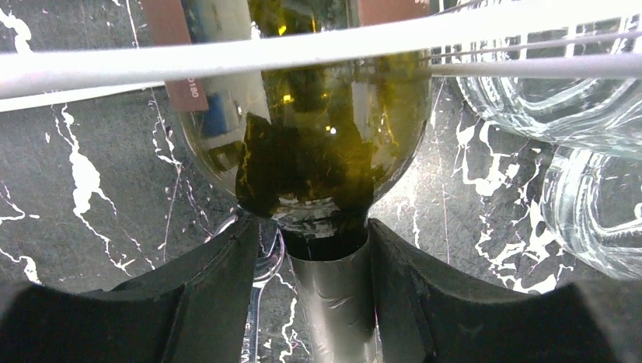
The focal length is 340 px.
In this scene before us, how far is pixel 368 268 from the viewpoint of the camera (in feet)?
0.382

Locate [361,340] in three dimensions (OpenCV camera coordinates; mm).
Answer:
(15, 58, 120)

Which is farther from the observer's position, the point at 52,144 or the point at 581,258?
the point at 581,258

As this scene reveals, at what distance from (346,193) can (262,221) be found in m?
0.078

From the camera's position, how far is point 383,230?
123mm

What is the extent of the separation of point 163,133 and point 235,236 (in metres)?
0.061

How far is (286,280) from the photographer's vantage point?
0.171 m

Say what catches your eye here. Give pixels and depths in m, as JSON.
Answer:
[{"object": "wine bottle", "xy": [311, 150], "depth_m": 0.083}]

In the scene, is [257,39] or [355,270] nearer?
[257,39]

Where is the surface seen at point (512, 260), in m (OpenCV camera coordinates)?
(0.108, 0.044, 0.189)

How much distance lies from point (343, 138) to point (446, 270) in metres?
0.044

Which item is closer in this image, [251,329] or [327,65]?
[327,65]

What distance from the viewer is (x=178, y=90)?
3.20 inches

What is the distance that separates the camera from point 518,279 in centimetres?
19.4

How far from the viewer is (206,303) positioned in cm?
7.7

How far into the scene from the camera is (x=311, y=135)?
0.081m

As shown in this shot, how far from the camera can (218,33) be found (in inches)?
2.85

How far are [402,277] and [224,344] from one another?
0.053 meters
